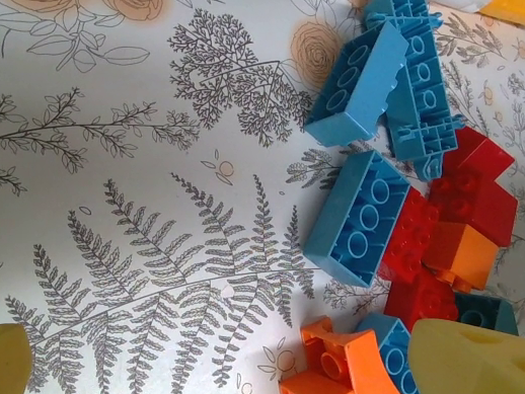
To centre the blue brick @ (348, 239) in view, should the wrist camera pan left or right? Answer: right
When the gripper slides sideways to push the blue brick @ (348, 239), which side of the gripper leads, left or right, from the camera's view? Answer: right
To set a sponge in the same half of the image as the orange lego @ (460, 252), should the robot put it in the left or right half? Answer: right
